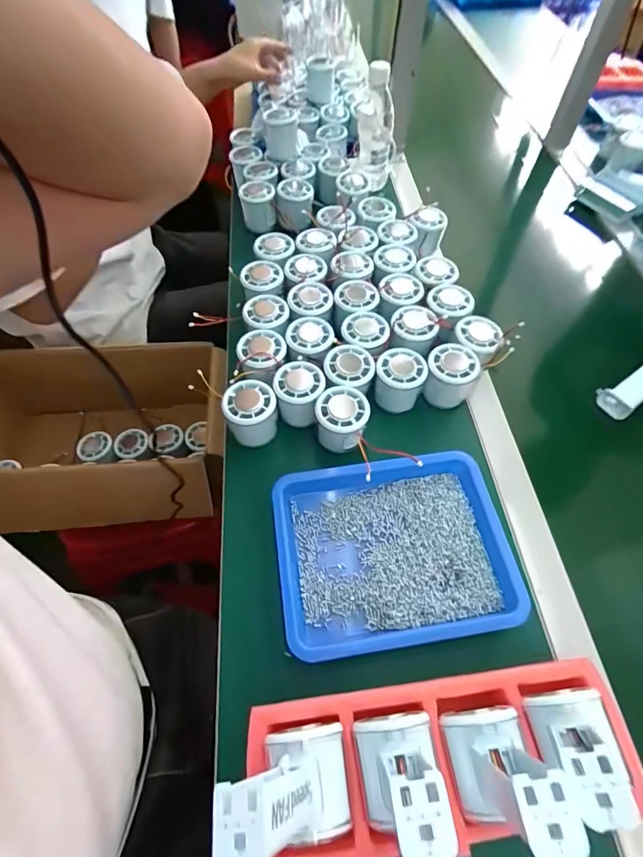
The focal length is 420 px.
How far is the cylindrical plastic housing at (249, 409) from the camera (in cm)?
47.7
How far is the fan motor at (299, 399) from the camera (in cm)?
48.4
